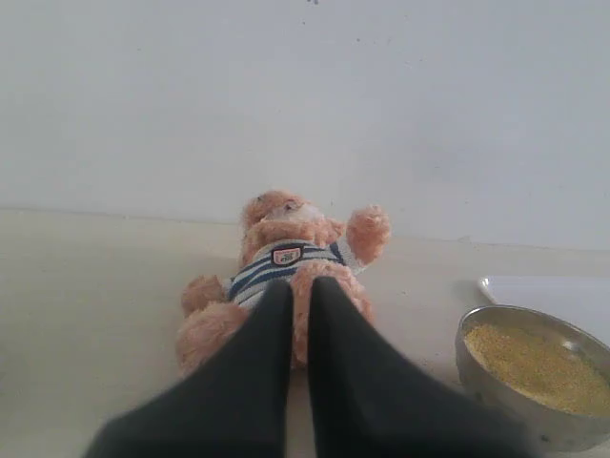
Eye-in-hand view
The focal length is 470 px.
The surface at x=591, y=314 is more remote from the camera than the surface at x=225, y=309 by 25.4 centimeters.
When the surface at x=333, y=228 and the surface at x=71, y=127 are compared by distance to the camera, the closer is the surface at x=333, y=228.
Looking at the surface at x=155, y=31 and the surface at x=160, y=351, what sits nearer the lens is the surface at x=160, y=351.
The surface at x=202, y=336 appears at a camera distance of 31.2 centimeters.
